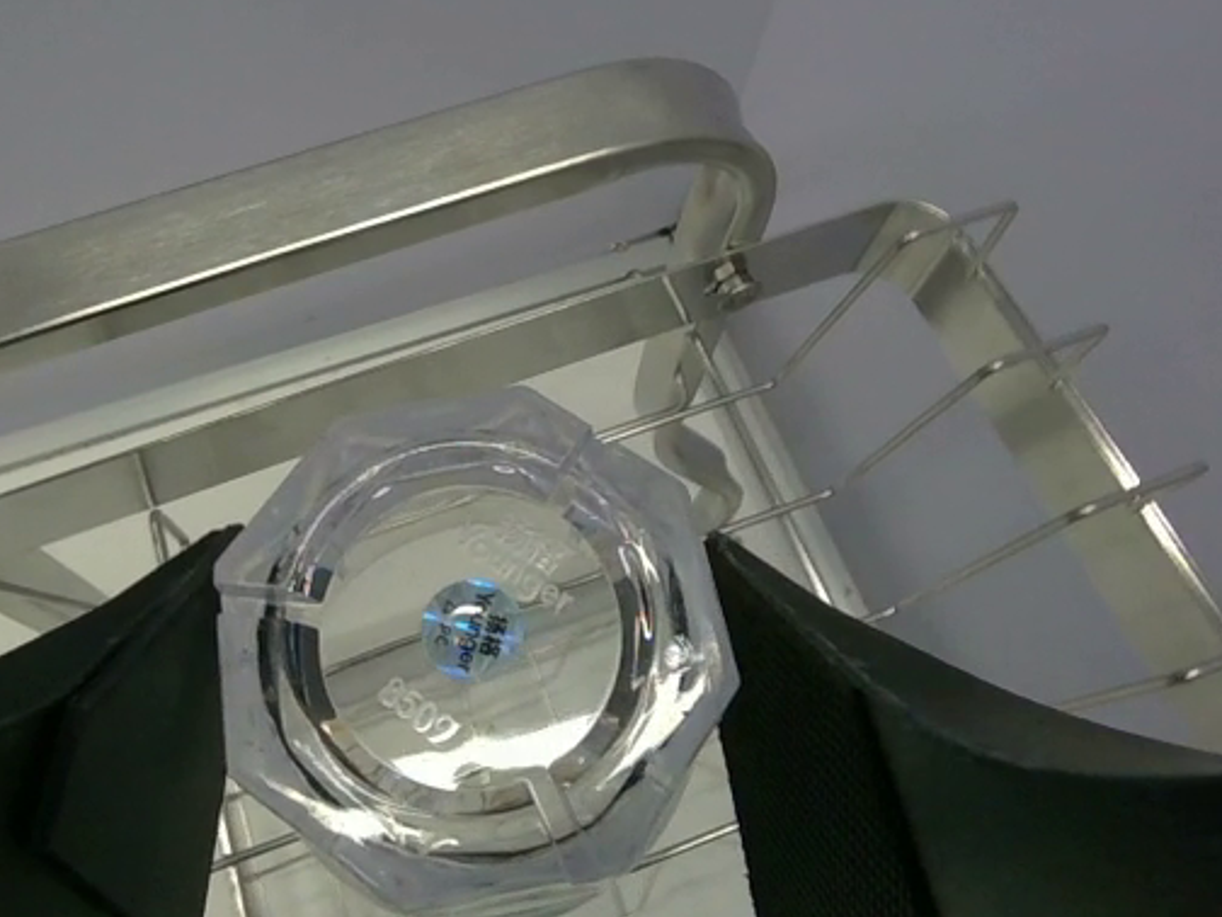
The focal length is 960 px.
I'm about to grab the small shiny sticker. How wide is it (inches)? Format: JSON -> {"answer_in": 0.5}
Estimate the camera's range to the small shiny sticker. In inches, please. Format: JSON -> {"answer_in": 5.1}
